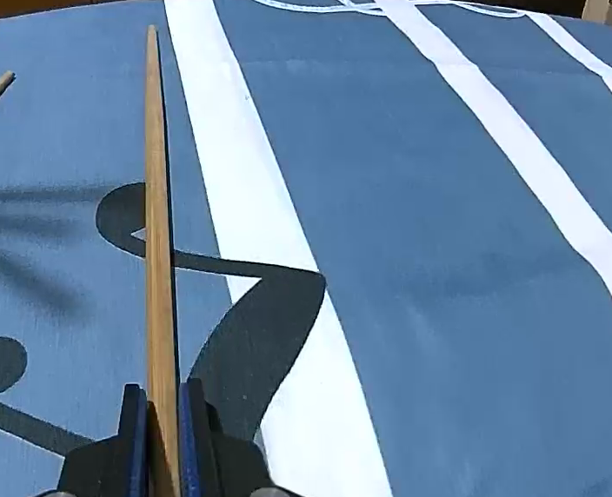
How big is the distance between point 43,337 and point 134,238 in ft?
0.147

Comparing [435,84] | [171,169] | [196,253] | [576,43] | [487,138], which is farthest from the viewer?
[576,43]

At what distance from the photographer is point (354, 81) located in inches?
9.75

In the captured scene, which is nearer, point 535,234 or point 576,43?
point 535,234

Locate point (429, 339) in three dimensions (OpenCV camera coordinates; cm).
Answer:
(3.7, 2.6, 15.4)

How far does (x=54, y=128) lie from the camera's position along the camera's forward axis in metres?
0.201

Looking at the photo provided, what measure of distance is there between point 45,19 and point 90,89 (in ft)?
0.318

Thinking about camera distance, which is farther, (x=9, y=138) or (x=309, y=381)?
(x=9, y=138)

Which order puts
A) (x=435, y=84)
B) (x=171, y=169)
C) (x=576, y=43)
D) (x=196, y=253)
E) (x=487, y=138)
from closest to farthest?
(x=196, y=253) → (x=171, y=169) → (x=487, y=138) → (x=435, y=84) → (x=576, y=43)

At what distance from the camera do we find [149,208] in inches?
6.50

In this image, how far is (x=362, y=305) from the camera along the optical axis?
159mm

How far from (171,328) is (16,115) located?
0.138 metres

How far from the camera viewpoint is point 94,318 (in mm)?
143

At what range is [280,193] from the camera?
18.8cm

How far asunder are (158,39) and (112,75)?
0.135ft

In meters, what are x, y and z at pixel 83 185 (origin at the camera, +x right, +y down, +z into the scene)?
(-0.079, -0.023, 0.179)

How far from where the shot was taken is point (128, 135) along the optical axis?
0.201 m

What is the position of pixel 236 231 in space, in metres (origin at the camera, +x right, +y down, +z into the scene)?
(-0.022, -0.005, 0.173)

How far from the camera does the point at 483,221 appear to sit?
0.192m

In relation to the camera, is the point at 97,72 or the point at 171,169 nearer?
the point at 171,169

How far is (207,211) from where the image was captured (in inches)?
6.99

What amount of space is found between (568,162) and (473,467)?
160mm
